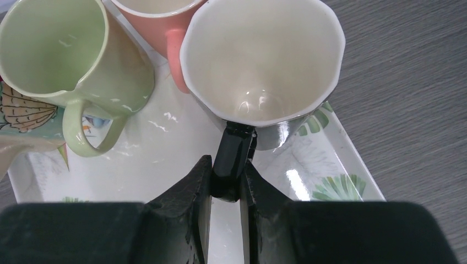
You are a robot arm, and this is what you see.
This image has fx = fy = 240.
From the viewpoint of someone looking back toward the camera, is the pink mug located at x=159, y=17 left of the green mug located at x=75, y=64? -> yes
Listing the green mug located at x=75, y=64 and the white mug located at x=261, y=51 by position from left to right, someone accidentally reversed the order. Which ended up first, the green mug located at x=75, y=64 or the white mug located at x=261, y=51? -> the white mug
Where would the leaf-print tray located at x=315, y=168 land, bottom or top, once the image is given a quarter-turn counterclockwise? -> top
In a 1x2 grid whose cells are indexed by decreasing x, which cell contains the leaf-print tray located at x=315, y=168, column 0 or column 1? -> column 0
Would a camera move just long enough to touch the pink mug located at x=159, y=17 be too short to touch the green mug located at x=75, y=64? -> yes
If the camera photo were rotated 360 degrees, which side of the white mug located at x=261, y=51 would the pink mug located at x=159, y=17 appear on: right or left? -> left
